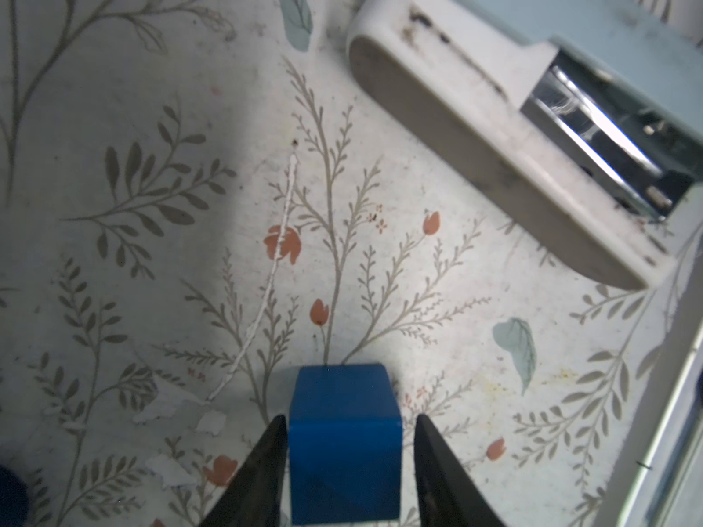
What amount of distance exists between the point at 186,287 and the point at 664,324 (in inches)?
6.83

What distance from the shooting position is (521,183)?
0.076 meters

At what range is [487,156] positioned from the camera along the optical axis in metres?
0.076

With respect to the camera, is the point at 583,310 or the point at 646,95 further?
the point at 583,310

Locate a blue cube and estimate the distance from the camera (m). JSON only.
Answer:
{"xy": [345, 438], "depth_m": 0.077}

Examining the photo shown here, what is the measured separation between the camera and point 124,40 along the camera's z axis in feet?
0.284

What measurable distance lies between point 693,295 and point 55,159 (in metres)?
0.222

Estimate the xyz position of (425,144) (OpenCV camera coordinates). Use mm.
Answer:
(24, -36, 96)

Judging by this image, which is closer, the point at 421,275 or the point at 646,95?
the point at 646,95

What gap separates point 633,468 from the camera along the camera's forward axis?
0.120m

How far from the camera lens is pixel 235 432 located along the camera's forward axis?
0.106m

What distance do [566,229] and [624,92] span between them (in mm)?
32

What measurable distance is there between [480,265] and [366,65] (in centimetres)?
6.9

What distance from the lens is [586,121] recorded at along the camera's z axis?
74 mm

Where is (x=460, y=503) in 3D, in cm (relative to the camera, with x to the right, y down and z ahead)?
(2.3, 4.7, 6.2)

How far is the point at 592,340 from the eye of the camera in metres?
0.110

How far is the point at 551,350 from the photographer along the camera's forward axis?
0.360 feet
